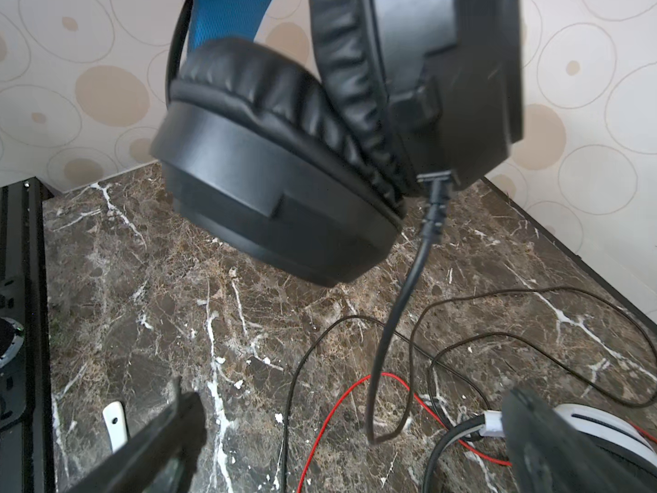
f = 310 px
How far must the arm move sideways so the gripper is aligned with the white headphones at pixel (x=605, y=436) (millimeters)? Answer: Approximately 225 mm to the right.
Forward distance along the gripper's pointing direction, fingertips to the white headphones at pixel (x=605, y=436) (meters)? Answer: Estimated 0.102 m.
